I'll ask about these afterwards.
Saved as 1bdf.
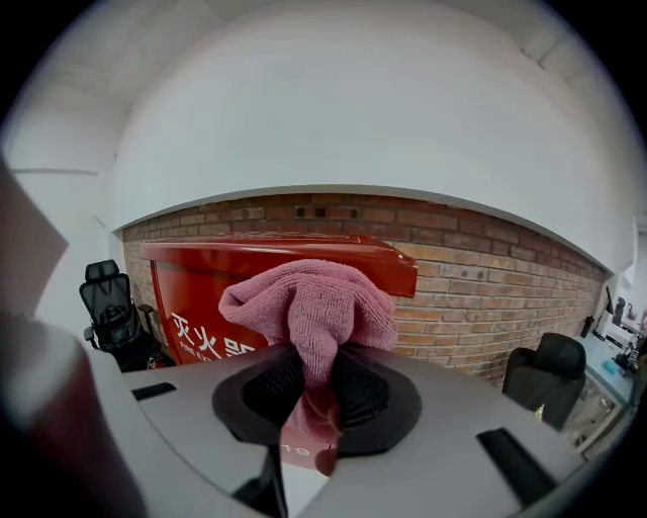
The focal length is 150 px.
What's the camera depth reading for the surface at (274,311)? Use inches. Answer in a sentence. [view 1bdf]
The surface at (274,311) is at a depth of 3.4 inches.
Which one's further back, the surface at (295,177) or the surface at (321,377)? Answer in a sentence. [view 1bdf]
Looking at the surface at (295,177) and the surface at (321,377), the one further back is the surface at (295,177).
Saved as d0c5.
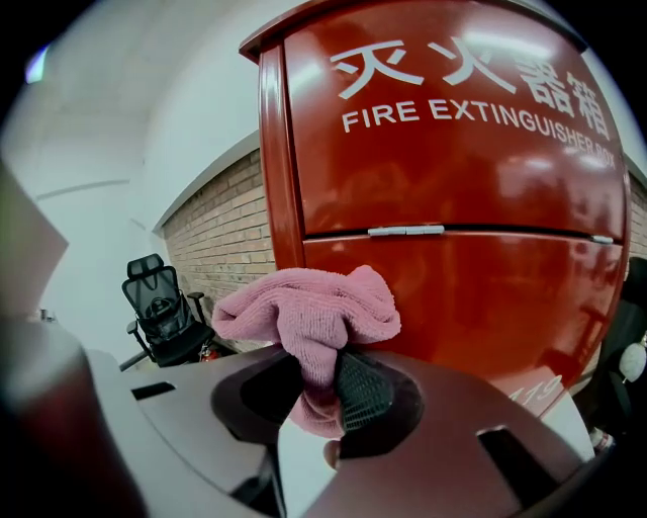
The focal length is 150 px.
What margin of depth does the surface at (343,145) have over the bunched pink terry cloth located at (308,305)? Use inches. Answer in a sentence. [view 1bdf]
The surface at (343,145) is farther from the camera than the bunched pink terry cloth located at (308,305) by 10.7 inches.
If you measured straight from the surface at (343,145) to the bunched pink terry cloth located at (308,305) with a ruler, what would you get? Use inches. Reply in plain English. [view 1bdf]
Straight-line distance, the surface at (343,145) to the bunched pink terry cloth located at (308,305): 17.5 inches.
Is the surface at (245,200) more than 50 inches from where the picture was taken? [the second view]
No
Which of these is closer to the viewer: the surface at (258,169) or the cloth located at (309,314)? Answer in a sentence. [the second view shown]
From the camera's viewpoint, the closer of the surface at (258,169) and the cloth located at (309,314) is the cloth located at (309,314).
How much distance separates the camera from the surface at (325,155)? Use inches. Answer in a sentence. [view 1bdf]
The surface at (325,155) is at a depth of 14.4 inches.
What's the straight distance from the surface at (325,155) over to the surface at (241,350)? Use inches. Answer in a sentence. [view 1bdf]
In the real scene, the surface at (325,155) and the surface at (241,350) are separated by 18.2 inches, point to point.
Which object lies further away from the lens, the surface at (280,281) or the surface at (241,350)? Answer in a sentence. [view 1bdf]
Checking the surface at (280,281) against the surface at (241,350), the farther from the camera turns out to be the surface at (241,350).
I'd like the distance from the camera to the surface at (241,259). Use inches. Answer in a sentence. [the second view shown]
Seen from the camera, the surface at (241,259) lies at a depth of 30.9 inches.
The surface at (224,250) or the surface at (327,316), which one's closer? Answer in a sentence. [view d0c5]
Out of the surface at (327,316) and the surface at (224,250), closest to the camera is the surface at (327,316).
